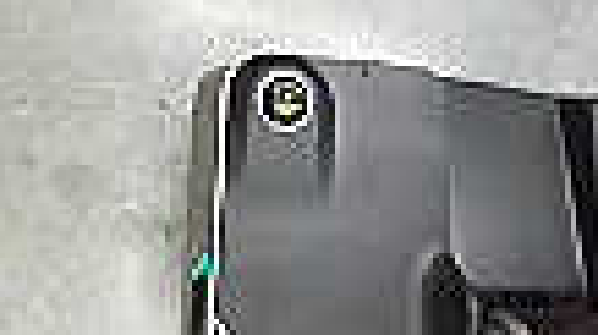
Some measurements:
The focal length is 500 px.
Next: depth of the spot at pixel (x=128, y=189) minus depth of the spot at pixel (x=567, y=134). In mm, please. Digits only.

143

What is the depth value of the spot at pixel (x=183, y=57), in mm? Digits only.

756

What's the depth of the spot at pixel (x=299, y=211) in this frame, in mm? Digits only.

464

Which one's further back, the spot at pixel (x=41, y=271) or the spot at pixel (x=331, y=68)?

spot at pixel (x=41, y=271)

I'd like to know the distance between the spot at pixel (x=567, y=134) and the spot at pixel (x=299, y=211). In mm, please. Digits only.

363

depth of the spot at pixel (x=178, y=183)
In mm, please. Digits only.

743

